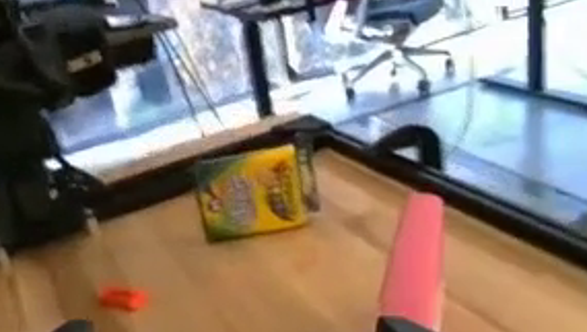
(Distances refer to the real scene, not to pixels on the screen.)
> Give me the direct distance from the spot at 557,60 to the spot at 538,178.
1.44 meters.
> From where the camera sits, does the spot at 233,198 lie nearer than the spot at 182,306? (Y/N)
N.
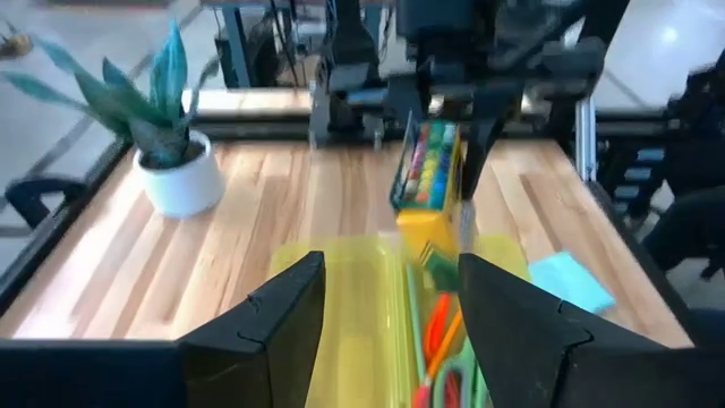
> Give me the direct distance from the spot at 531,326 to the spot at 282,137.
0.60 meters.
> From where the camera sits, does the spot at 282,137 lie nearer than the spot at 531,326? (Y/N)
N.
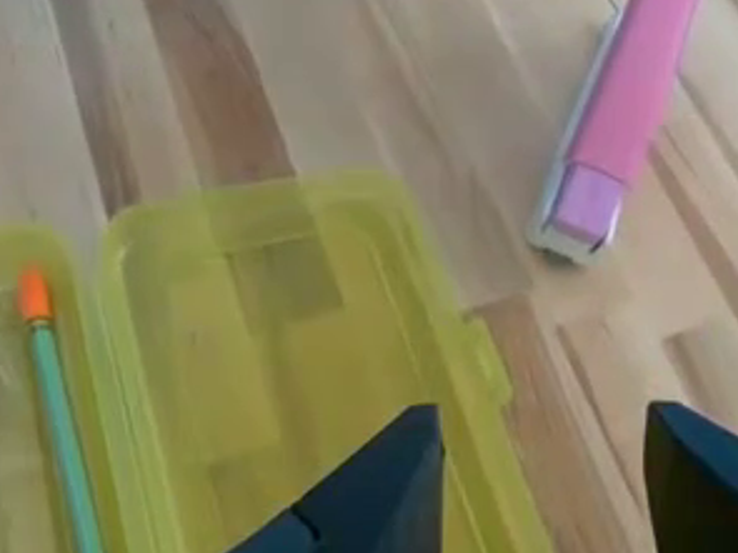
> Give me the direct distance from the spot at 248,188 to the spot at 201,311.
0.07 meters.
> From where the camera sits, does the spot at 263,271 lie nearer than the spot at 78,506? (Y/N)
N.
